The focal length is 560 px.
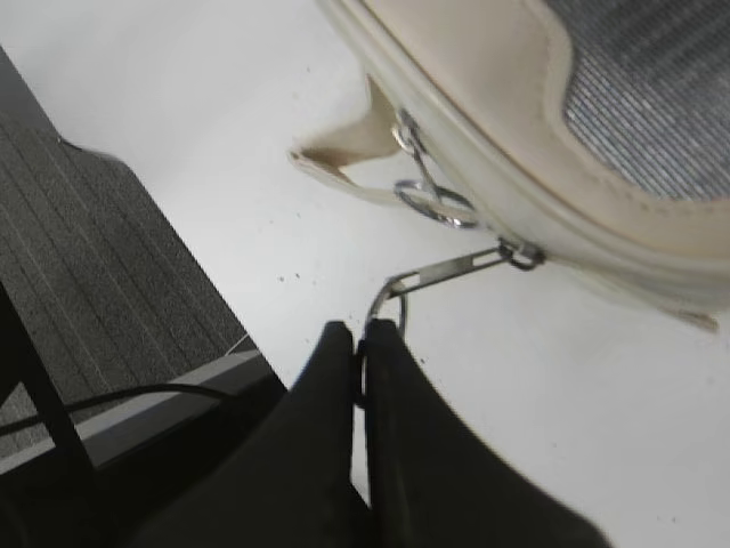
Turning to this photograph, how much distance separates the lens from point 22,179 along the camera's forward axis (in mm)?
1309

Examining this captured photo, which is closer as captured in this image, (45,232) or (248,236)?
(248,236)

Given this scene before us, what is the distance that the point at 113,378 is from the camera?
117.5 centimetres

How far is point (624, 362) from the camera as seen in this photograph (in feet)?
0.70

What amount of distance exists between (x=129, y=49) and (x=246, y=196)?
12.8 centimetres

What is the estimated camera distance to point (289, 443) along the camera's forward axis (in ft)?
0.25

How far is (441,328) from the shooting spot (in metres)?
0.24

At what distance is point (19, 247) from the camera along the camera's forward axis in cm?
129.6

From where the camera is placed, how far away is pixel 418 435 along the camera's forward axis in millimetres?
78

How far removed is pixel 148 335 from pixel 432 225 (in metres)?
1.04

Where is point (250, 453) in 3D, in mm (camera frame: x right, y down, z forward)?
(-15, 26, 74)

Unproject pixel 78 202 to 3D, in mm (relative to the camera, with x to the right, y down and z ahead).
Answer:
(-639, -111, 1246)

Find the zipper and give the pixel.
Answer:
[456, 266]

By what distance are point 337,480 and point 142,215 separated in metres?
1.22

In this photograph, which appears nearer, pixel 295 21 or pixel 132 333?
pixel 295 21

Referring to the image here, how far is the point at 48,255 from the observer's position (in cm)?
126.3

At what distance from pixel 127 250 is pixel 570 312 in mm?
1130

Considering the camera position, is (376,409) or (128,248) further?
(128,248)
